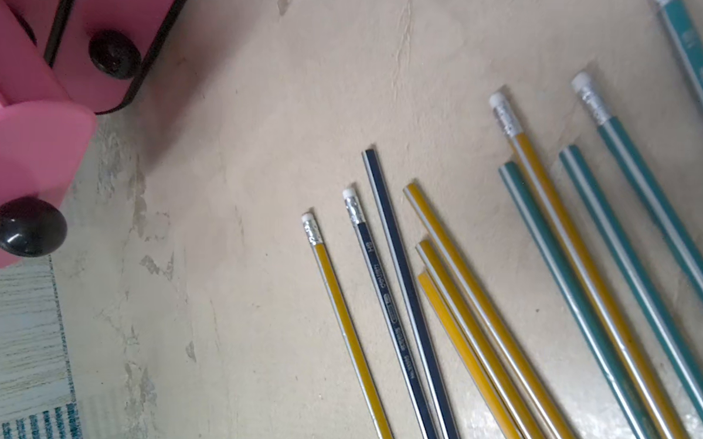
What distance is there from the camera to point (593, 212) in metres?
0.132

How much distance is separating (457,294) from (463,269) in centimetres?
1.1

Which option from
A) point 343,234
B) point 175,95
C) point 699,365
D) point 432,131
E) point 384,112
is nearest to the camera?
point 699,365

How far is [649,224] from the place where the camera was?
0.404 feet

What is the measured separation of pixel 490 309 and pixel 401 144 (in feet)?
0.286

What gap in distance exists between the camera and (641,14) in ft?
0.415

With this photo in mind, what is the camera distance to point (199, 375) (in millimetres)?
364

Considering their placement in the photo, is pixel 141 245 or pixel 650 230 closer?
pixel 650 230

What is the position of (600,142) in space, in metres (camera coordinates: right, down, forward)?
(0.092, -0.027, 0.135)

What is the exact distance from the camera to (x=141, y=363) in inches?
17.76

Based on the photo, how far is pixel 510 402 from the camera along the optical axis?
0.507ft

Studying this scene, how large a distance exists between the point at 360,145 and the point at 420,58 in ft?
0.170

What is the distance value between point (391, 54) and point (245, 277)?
0.180 metres

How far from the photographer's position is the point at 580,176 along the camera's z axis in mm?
135

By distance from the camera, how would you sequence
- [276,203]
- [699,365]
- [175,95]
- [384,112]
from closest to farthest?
1. [699,365]
2. [384,112]
3. [276,203]
4. [175,95]

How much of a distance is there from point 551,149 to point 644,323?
0.231ft

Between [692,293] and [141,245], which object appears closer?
[692,293]

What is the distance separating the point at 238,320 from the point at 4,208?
5.44 inches

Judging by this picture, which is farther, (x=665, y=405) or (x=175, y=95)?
(x=175, y=95)

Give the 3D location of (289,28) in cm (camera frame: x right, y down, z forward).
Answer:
(-3.3, -10.4, 25.8)

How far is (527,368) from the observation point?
152mm

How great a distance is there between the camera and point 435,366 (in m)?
0.186

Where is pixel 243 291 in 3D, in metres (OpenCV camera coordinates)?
(-0.076, 0.051, 0.307)
